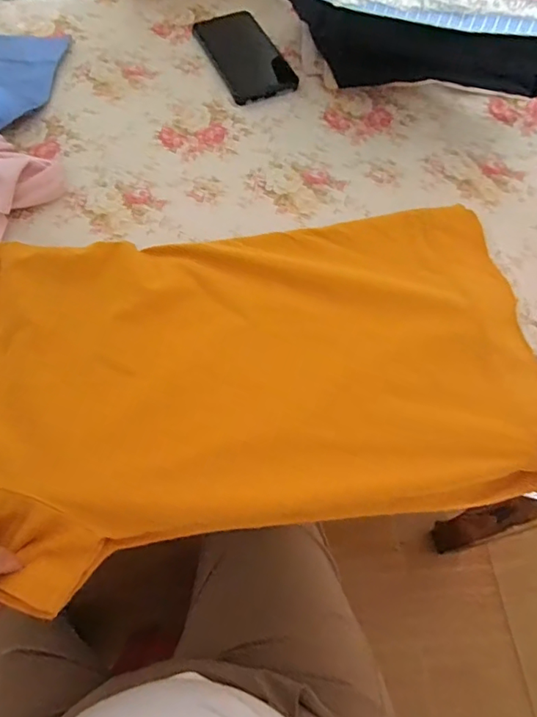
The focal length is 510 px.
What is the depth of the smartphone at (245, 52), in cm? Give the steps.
Edge pixels: (221, 15), (272, 97)
True size parallel to the image plane ≈ 11.8 cm
Apparent size = √((272 - 221)² + (97 - 15)²) = 97 px
Depth = focal length · true size / apparent size = 510 · 11.8 / 97 = 62.0 cm
